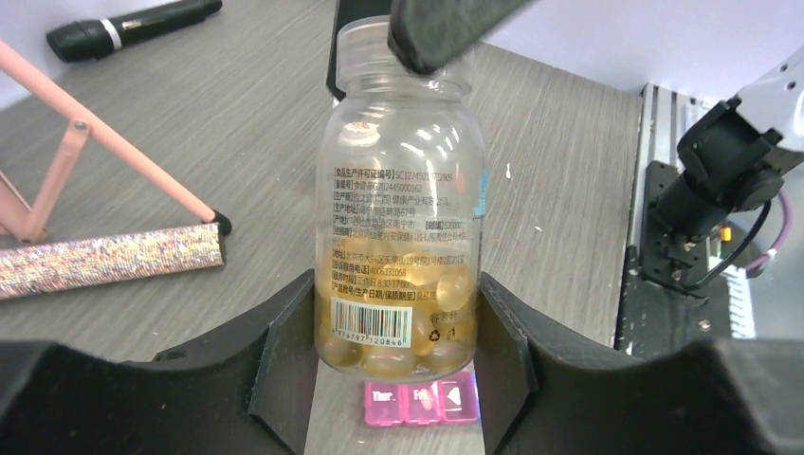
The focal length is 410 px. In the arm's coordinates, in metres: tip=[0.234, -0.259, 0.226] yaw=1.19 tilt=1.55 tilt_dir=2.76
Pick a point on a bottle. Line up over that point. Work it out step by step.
Bottle: pixel (400, 180)
Spot straight below the gripper: (393, 278)
Offset right in the picture ≈ -0.003 m
Offset up in the picture ≈ -0.008 m, after correcting for the viewing angle (in raw pixels, the point is above the landing spot)
Picture right, in the arm's axes = (cos(yaw), sin(yaw)) = (cos(1.19), sin(1.19)) = (0.372, 0.928)
Picture up, in the arm's axes = (-sin(yaw), cos(yaw)) = (-0.928, 0.372)
Move = offset right · picture right + offset up · picture up = -0.003 · (0.372, 0.928) + (-0.008) · (-0.928, 0.372) = (0.006, -0.006) m
Goal = tip + move = (0.234, -0.259) + (0.006, -0.006) = (0.240, -0.265) m
Distance to move = √(0.006² + (-0.006)²) = 0.008 m
Lined up before the move (within 0.02 m)? 0.008 < 0.02, so yes
